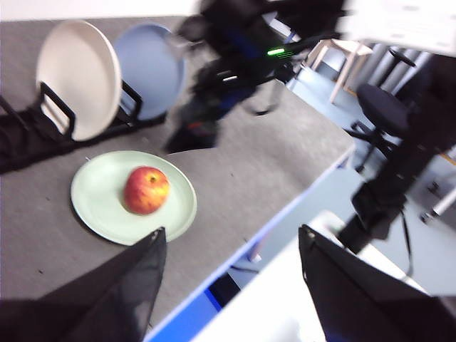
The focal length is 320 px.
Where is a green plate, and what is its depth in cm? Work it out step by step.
Location: (93, 206)
Edges: (71, 204), (194, 190)
Span in pixels = sqrt((194 - 71)^2 + (204 - 190)^2) = 124 px
Actual span: about 20.3 cm
Depth = focal length * actual span / span in pixels = 320 * 20.3 / 124 = 52.4 cm
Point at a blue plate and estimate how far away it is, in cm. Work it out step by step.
Location: (150, 68)
Edges: (138, 25), (168, 110)
Span in pixels = sqrt((168 - 138)^2 + (110 - 25)^2) = 90 px
Actual span: about 19.0 cm
Depth = focal length * actual span / span in pixels = 320 * 19.0 / 90 = 67.6 cm
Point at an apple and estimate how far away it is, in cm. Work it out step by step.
Location: (147, 189)
Edges: (139, 213), (154, 167)
Span in pixels = sqrt((154 - 139)^2 + (213 - 167)^2) = 48 px
Actual span: about 8.0 cm
Depth = focal length * actual span / span in pixels = 320 * 8.0 / 48 = 53.3 cm
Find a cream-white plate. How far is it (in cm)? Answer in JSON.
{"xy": [79, 68], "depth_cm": 59.1}
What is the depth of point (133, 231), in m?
0.519
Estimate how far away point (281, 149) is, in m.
0.847
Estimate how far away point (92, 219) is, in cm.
50.2
